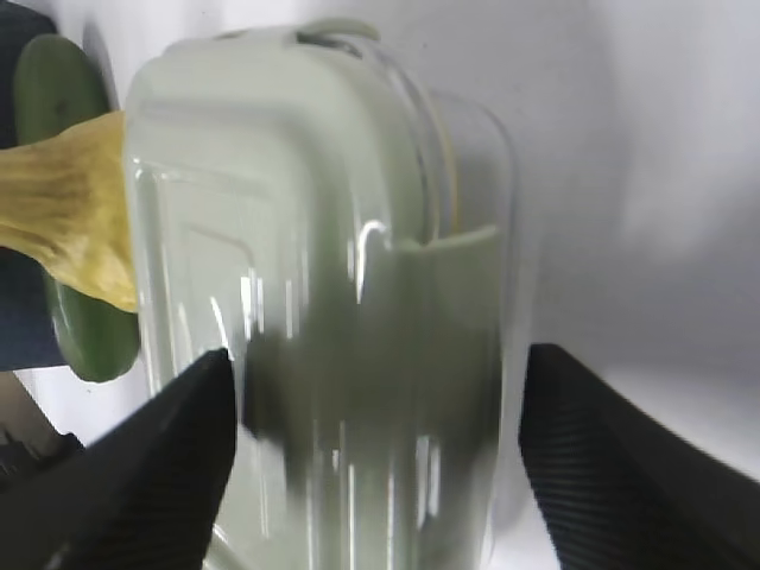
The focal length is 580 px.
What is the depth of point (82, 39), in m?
0.316
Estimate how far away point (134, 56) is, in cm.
27.5
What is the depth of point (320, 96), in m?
0.093
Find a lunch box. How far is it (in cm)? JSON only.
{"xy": [322, 308], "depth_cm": 9.8}
